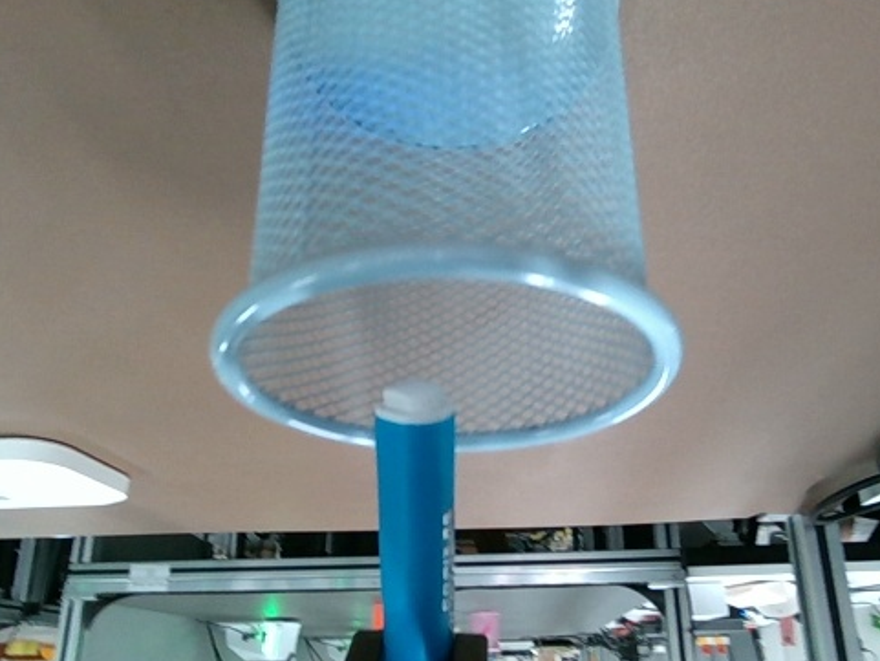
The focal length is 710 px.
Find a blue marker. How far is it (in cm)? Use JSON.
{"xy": [416, 416], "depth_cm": 12.7}
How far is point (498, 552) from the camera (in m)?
1.467
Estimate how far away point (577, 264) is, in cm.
10.6
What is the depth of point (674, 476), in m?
0.582
